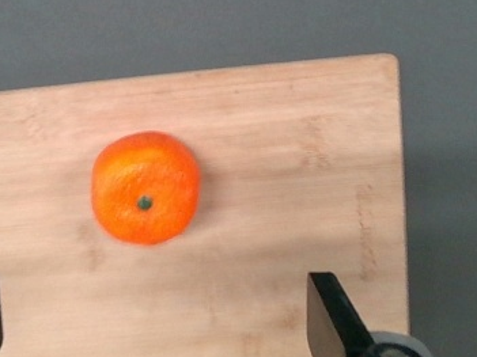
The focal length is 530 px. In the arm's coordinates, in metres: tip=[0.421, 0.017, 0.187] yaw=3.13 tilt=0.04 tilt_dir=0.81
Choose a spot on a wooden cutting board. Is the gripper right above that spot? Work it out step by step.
Wooden cutting board: at (189, 321)
Where the gripper would land: (178, 189)
Error right in the picture ≈ 0.003 m
Error up in the picture ≈ -0.111 m
Picture right, in the arm's axes = (cos(yaw), sin(yaw)) = (cos(3.13), sin(3.13)) = (-1.000, 0.012)
Picture up, in the arm's axes = (-sin(yaw), cos(yaw)) = (-0.012, -1.000)
Move = error right × picture right + error up × picture up = 0.003 × (-1.000, 0.012) + (-0.111) × (-0.012, -1.000) = (-0.002, 0.111) m
Target = tip + move = (0.421, 0.017) + (-0.002, 0.111) = (0.419, 0.128) m
Distance to move = √((-0.002)² + 0.111²) = 0.111 m
Lined up (within 0.02 m)? 0.111 ≥ 0.02, so no
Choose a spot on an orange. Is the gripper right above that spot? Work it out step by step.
Orange: at (147, 171)
Where the gripper would land: (178, 189)
Error right in the picture ≈ -0.017 m
Error up in the picture ≈ 0.011 m
Picture right, in the arm's axes = (cos(yaw), sin(yaw)) = (cos(3.13), sin(3.13)) = (-1.000, 0.012)
Picture up, in the arm's axes = (-sin(yaw), cos(yaw)) = (-0.012, -1.000)
Move = error right × picture right + error up × picture up = -0.017 × (-1.000, 0.012) + 0.011 × (-0.012, -1.000) = (0.017, -0.011) m
Target = tip + move = (0.421, 0.017) + (0.017, -0.011) = (0.438, 0.006) m
Distance to move = √(0.017² + (-0.011)²) = 0.02025 m
Lined up (within 0.02 m)? 0.02025 ≥ 0.02, so no
